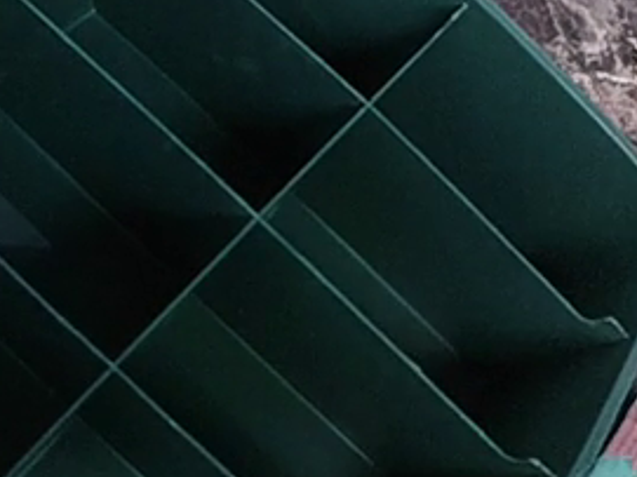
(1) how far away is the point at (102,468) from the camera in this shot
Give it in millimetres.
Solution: 241 mm
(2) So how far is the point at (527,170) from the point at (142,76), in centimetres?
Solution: 15.0 cm
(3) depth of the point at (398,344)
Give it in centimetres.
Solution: 30.1 cm
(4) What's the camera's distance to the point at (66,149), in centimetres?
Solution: 26.0 cm
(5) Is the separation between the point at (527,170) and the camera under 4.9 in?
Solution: no
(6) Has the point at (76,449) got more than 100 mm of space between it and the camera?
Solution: yes
